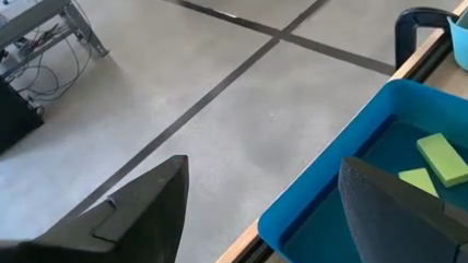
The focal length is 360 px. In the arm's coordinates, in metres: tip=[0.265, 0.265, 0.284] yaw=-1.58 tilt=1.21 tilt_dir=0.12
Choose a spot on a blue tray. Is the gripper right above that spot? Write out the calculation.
Blue tray: at (324, 207)
Where the gripper would land: below the picture
Error right in the picture ≈ -0.009 m
Error up in the picture ≈ 0.165 m
Picture right, in the arm's axes = (cos(yaw), sin(yaw)) = (cos(-1.58), sin(-1.58)) = (-0.009, -1.000)
Picture up, in the arm's axes = (-sin(yaw), cos(yaw)) = (1.000, -0.009)
Move = error right × picture right + error up × picture up = -0.009 × (-0.009, -1.000) + 0.165 × (1.000, -0.009) = (0.165, 0.008) m
Goal = tip + move = (0.265, 0.265) + (0.165, 0.008) = (0.430, 0.273) m
Distance to move = √(0.165² + 0.008²) = 0.165 m
Lined up (within 0.02 m)? 0.165 ≥ 0.02, so no
